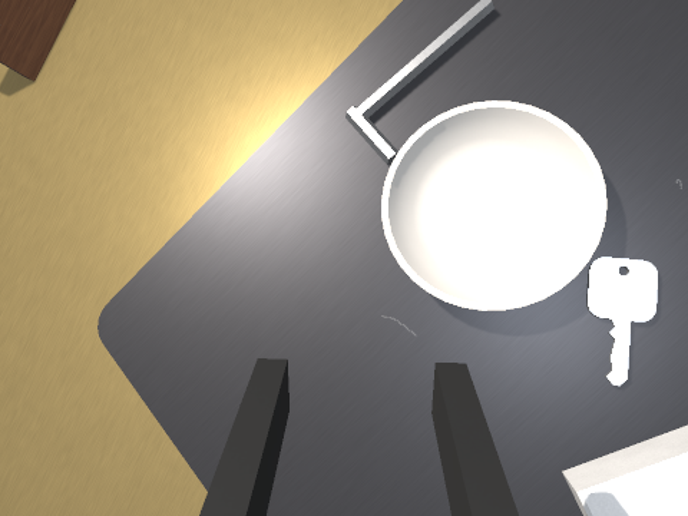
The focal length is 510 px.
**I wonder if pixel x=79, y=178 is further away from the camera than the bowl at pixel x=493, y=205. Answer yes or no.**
yes

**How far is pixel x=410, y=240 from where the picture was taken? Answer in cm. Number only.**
22.5

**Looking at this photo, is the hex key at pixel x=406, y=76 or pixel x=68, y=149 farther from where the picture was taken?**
pixel x=68, y=149

